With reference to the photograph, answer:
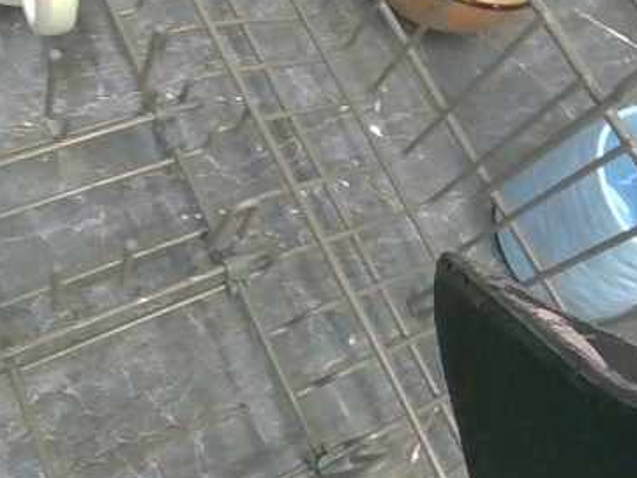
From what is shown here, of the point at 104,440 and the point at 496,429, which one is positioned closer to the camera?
the point at 496,429

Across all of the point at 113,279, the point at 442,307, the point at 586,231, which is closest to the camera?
the point at 442,307

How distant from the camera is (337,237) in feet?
1.376

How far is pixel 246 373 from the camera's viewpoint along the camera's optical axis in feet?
1.258

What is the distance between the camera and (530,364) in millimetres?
109

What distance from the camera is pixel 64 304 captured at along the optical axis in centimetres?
36.0

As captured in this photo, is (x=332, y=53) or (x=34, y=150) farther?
(x=332, y=53)

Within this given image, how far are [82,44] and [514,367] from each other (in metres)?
0.356

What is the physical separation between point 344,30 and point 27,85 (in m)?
0.199

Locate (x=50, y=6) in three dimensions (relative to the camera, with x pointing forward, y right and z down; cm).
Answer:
(29.8, -11.1, -9.6)

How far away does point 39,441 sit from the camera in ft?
1.104

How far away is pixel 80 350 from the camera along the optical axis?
357 millimetres

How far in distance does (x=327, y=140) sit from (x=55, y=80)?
0.158m

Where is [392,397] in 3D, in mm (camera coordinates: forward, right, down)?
(408, 36, 81)

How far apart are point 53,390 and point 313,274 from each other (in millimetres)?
146

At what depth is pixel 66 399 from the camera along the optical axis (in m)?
0.348

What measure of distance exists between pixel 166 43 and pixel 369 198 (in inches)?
5.78

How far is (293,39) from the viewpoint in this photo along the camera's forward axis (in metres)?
0.459

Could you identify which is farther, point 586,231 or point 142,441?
point 586,231

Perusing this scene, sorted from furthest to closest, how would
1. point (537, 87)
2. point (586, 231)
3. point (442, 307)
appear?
point (537, 87) → point (586, 231) → point (442, 307)

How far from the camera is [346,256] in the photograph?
426 mm

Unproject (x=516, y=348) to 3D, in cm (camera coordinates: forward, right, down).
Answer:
(11.3, 2.7, 1.5)

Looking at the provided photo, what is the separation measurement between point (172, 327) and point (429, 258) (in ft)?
0.504
